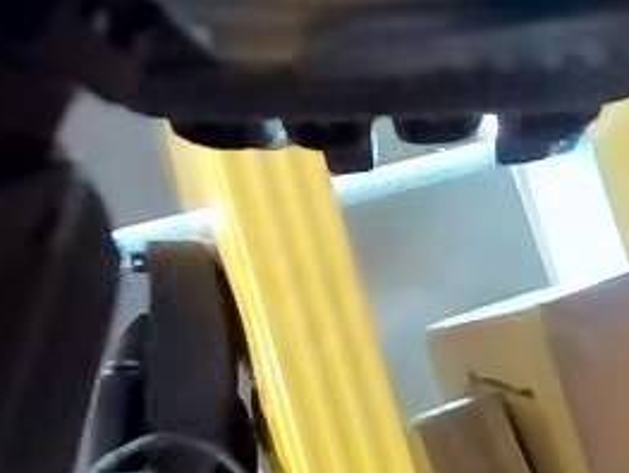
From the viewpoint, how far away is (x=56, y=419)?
61mm

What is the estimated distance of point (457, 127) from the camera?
0.332ft

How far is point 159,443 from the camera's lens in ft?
1.145

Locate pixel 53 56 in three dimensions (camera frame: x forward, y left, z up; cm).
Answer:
(6.0, 2.1, 1.4)

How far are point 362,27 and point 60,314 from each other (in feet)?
0.108

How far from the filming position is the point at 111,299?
0.219 ft

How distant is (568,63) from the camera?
0.065 meters

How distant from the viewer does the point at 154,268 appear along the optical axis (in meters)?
0.385

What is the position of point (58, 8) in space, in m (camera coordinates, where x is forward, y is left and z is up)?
(0.055, 0.019, 0.017)

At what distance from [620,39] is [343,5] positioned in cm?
2.4

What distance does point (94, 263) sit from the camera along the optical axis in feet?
0.202

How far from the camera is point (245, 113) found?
77 millimetres

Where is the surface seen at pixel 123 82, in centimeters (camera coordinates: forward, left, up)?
(6.5, 1.7, 1.4)

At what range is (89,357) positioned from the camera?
0.213 feet

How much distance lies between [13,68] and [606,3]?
1.80 inches

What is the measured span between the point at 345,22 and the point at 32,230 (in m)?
0.028
